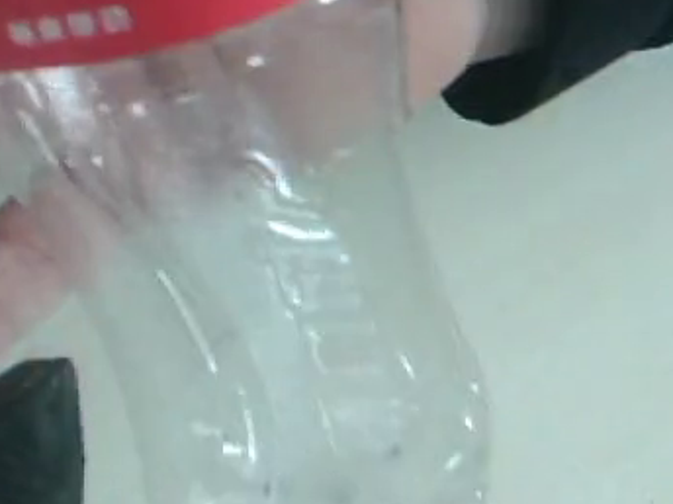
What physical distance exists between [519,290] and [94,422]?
135mm

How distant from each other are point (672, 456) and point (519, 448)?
0.249ft

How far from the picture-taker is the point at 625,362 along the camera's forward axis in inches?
13.21

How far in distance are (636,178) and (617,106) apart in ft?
0.089

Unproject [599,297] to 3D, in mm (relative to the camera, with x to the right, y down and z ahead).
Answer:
(89, 16, 324)

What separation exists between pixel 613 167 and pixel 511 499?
0.115 m

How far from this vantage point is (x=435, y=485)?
30.3 centimetres

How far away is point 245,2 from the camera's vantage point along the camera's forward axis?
0.317ft

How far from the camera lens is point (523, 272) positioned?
0.999ft

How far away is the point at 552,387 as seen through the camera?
32.0 cm

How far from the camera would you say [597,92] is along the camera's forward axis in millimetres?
306

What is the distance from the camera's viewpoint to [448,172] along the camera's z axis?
283mm

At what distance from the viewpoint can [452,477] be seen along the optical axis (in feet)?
1.005

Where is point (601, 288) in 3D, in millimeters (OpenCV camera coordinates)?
(90, 12, 324)

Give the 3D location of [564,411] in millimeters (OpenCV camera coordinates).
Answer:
(77, 54, 325)

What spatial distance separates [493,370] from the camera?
306 millimetres
